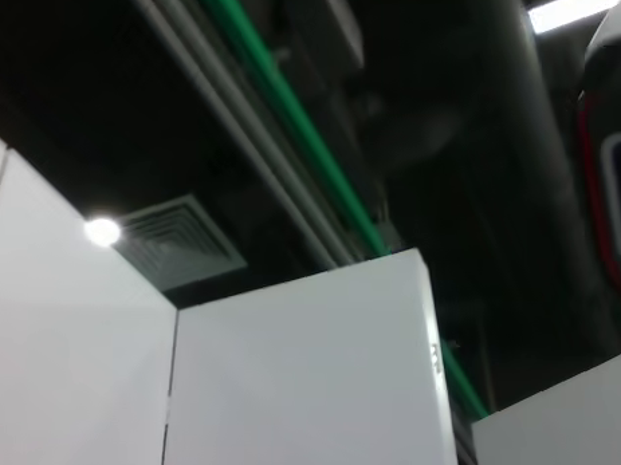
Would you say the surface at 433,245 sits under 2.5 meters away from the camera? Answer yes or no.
No

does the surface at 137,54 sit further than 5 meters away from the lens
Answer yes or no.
No

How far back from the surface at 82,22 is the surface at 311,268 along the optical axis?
0.89 meters.

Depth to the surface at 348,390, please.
1.10 meters or so.

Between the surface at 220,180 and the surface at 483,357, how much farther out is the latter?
About 2.04 meters further away.

